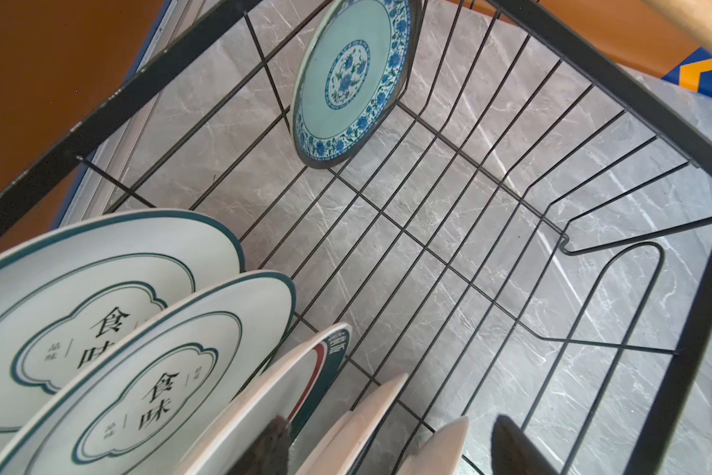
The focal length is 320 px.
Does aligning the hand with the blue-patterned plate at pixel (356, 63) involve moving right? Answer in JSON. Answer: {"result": false}
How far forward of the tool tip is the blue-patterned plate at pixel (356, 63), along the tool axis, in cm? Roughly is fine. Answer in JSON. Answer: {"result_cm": 23}
